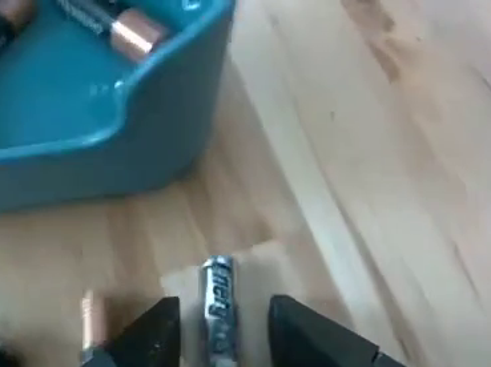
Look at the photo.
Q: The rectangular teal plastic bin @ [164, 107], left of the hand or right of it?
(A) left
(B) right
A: A
